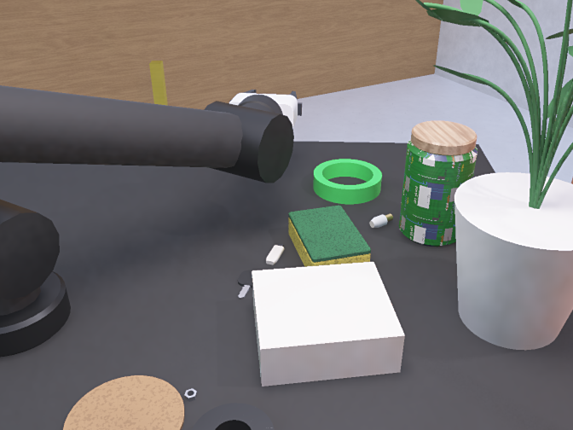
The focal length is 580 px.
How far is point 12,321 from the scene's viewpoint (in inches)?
22.24

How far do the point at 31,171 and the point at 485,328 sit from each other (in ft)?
2.347

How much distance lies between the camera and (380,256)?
71.4 cm

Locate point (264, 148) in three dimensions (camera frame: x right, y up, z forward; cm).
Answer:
(-2.5, 7.5, 66.6)

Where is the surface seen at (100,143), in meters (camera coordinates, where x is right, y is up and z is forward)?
(-0.171, 0.065, 0.541)

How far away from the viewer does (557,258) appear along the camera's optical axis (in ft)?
1.605

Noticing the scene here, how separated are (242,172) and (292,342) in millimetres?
244

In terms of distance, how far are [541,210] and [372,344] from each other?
8.07 inches

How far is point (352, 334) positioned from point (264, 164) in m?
0.240

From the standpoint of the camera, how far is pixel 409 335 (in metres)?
0.590

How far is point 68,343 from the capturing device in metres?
0.588

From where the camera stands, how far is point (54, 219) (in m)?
0.796

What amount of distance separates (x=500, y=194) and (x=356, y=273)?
6.46 inches

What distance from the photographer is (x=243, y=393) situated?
52.8cm

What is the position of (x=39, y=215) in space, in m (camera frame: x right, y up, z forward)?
(-0.230, 0.000, 0.552)

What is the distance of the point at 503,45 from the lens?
0.484m

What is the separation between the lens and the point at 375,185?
83.1cm

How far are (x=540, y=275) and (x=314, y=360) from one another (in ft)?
0.703
